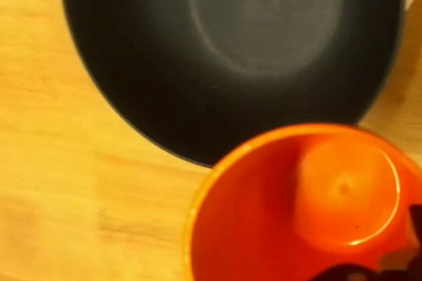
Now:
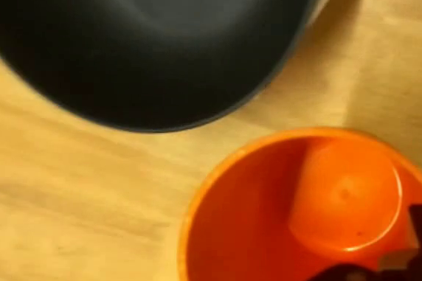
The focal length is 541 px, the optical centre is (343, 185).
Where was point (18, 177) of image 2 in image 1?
[136, 217]
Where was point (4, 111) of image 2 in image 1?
[117, 162]
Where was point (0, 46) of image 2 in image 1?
[131, 115]
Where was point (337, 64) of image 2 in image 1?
[409, 79]
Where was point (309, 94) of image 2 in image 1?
[387, 109]
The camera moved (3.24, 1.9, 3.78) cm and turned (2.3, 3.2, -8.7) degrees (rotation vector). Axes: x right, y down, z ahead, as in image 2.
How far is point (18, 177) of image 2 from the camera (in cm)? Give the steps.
In image 1: (136, 217)
Lens distortion: small
Without the rotation = (136, 217) rotated by (-2.3, -3.2, 8.7) degrees = (96, 205)
Shift in x = 96 - 18 = 78 px
Pixels from centre = 96 - 343 = -247 px
Depth = (focal length * move right - pixels from centre * move ahead) / shift = (541 * 3.24 - (-247) * 3.78) / 78 = (1752.84 - (-933.66)) / 78 = 2686.5 / 78 = 34.4 cm
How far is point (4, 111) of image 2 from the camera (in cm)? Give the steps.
In image 1: (117, 162)
Lens distortion: small
Without the rotation = (117, 162) rotated by (-2.3, -3.2, 8.7) degrees = (86, 146)
Shift in x = 86 - 4 = 82 px
Pixels from centre = 86 - 343 = -257 px
Depth = (focal length * move right - pixels from centre * move ahead) / shift = (541 * 3.24 - (-257) * 3.78) / 82 = (1752.84 - (-971.46)) / 82 = 2724.3 / 82 = 33.2 cm
